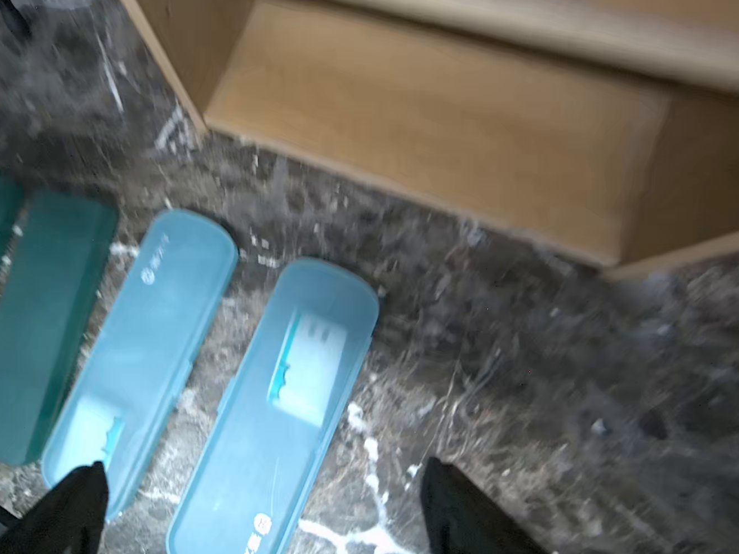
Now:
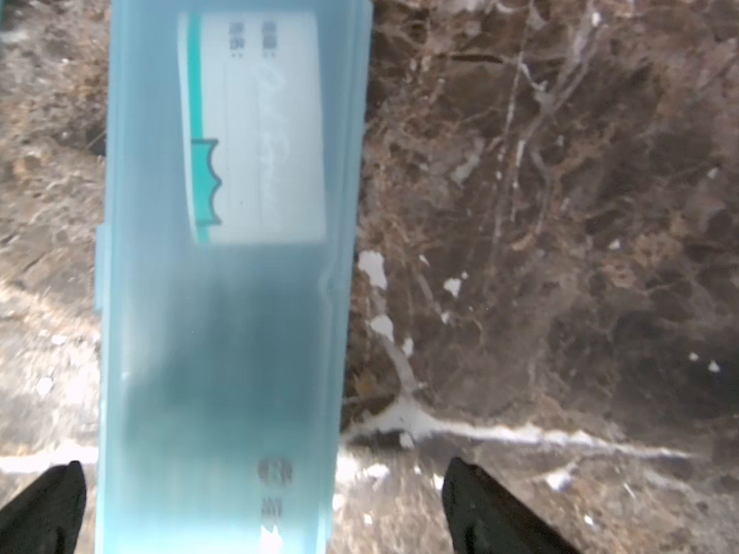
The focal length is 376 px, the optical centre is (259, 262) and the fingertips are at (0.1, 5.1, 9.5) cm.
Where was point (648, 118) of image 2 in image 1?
[525, 408]
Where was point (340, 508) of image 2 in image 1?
out of view
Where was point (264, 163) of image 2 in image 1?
[305, 383]
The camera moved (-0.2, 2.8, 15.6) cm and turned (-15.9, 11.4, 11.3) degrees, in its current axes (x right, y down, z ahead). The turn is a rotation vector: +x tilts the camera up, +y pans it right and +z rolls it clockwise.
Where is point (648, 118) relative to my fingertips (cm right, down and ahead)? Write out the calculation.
Same point in image 1: (525, 408)
Lens distortion: small
Corrected for the turn = (525, 408) rotated by (15.9, -11.4, -11.3) degrees = (427, 249)
Parallax in x = 427 − 648 = -221 px
Pixels from centre = 427 − 259 = 168 px
Depth = (focal length × move right − pixels from centre × move ahead) / parallax = (376 × (-0.2) − 168 × 15.6) / (-221) = (-75.2 − 2620.8) / (-221) = -2696 / (-221) = 12.2 cm
Right of the camera ≈ 12.7 cm
Down from the camera ≈ -4.4 cm
From the fingertips = (right, down, depth) − fingertips = (12.7, -4.4, 12.2) − (0.1, 5.1, 9.5) = (12.6, -9.5, 2.7) cm
Between the fingers? no
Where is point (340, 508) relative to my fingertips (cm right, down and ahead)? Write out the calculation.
Same point in image 1: out of view, so can't triangulate
Depth by eye ≈ 13.4 cm
Right of the camera ≈ 2.9 cm
Down from the camera ≈ 8.2 cm
From the fingertips = (right, down, depth) − fingertips = (2.9, 8.2, 13.4) − (0.1, 5.1, 9.5) = (2.8, 3.1, 3.9) cm
Between the fingers? no
